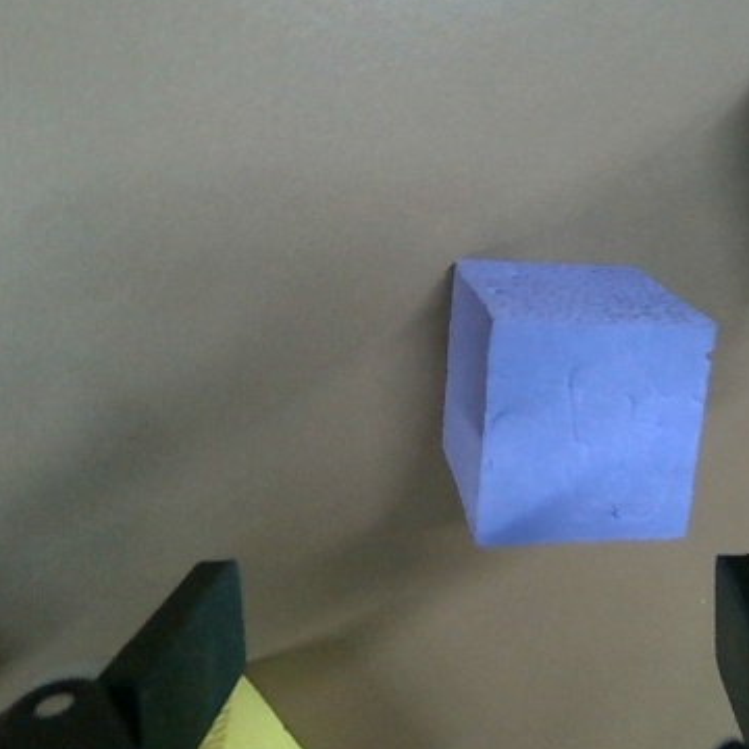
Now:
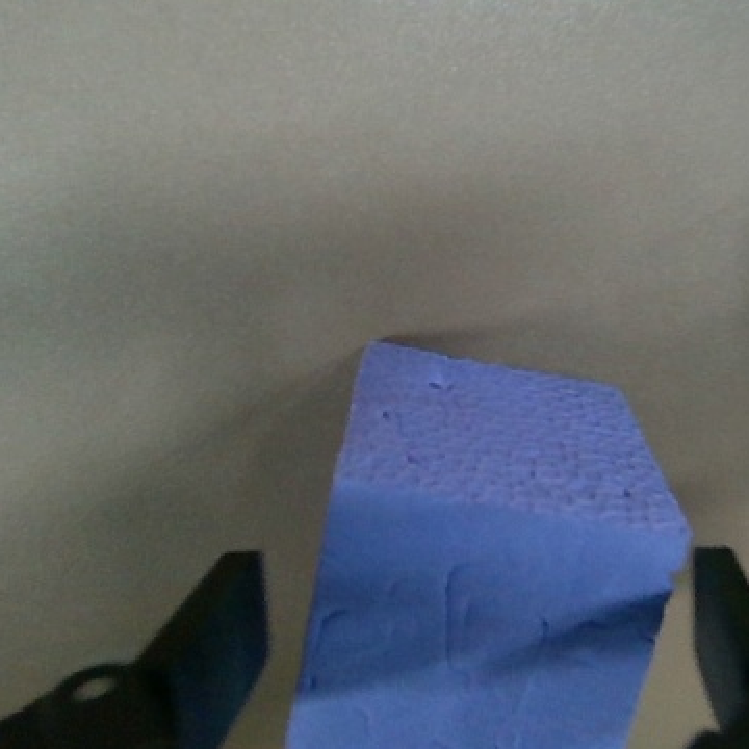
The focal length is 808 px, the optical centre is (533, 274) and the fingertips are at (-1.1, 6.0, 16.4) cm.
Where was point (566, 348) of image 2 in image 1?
[593, 245]
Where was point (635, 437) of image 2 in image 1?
[659, 289]
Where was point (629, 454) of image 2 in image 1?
[660, 296]
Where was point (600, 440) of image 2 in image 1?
[638, 291]
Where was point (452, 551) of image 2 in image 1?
[571, 357]
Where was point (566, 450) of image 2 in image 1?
[620, 297]
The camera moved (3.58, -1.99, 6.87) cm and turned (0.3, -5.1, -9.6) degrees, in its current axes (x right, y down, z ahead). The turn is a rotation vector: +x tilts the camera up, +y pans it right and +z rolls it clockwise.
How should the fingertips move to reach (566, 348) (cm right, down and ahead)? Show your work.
Same point in image 1: (593, 245)
Lens distortion: small
Corrected for the turn = (593, 245) rotated by (-0.3, 5.1, 9.6) degrees = (669, 266)
Disparity in x = 669 - 566 = 103 px
Pixels from centre = 669 - 533 = 136 px
Depth = (focal length * move right - pixels from centre * move ahead) / disparity = (808 * 3.58 - 136 * 6.87) / 103 = (2892.64 - 934.32) / 103 = 1958.32 / 103 = 19.0 cm
Right of the camera = (x - centre x) * depth / focal length = (566 - 533) * 19.0 / 808 = 0.8 cm
Down from the camera = (y - centre y) * depth / focal length = (348 - 274) * 19.0 / 808 = 1.7 cm
Offset = (right, down, depth) - fingertips = (0.8, 1.7, 19.0) - (-1.1, 6.0, 16.4) = (1.9, -4.3, 2.6) cm
Between the fingers? no
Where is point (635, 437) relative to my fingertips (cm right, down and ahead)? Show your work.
Same point in image 1: (659, 289)
Lens distortion: small
Corrected for the turn = (659, 289) rotated by (-0.3, 5.1, 9.6) degrees = (729, 321)
Disparity in y = 321 - 437 = -116 px
Pixels from centre = 321 - 274 = 47 px
Depth = (focal length * move down - pixels from centre * move ahead) / disparity = (808 * (-1.99) - 47 * 6.87) / (-116) = (-1607.92 - 322.89) / (-116) = -1930.81 / (-116) = 16.6 cm
Right of the camera = (x - centre x) * depth / focal length = (635 - 533) * 16.6 / 808 = 2.1 cm
Down from the camera = (y - centre y) * depth / focal length = (437 - 274) * 16.6 / 808 = 3.3 cm
Offset = (right, down, depth) - fingertips = (2.1, 3.3, 16.6) - (-1.1, 6.0, 16.4) = (3.2, -2.7, 0.2) cm
Between the fingers? no
